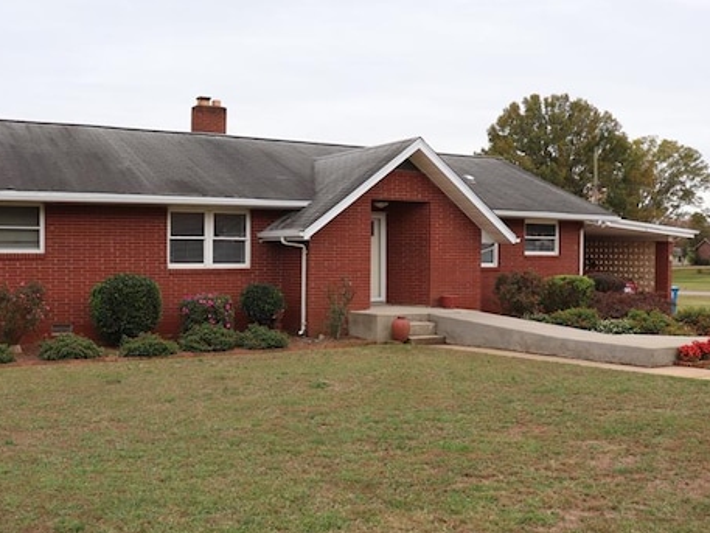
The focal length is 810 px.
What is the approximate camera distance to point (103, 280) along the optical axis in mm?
15203

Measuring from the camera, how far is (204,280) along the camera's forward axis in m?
16.4

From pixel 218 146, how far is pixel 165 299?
5.13m

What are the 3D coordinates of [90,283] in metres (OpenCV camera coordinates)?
(-5.06, 0.33, 15.19)

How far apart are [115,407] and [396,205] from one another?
10.6 meters

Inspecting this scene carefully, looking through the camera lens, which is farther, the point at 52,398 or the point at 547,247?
the point at 547,247

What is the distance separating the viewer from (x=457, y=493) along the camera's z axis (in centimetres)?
604

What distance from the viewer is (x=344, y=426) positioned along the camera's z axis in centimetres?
813

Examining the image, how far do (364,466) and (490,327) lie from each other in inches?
348

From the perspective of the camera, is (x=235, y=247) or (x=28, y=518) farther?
(x=235, y=247)

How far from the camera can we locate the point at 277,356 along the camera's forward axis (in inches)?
535

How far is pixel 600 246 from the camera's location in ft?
85.9

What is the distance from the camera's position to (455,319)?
1591cm

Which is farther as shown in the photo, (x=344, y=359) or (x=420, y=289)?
(x=420, y=289)

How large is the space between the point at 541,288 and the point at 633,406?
9395 millimetres

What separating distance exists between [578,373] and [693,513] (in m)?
6.01

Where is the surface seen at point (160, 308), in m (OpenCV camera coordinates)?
(-3.63, 0.78, 14.88)

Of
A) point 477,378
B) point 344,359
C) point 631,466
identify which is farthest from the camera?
point 344,359

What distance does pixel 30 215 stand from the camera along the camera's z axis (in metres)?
14.7

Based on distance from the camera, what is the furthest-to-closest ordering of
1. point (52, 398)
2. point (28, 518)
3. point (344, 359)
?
point (344, 359) → point (52, 398) → point (28, 518)

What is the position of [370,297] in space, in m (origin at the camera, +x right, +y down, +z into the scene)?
(0.34, 0.69, 17.84)

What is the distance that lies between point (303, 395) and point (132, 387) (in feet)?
7.59

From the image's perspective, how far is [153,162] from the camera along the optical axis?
17.2 metres
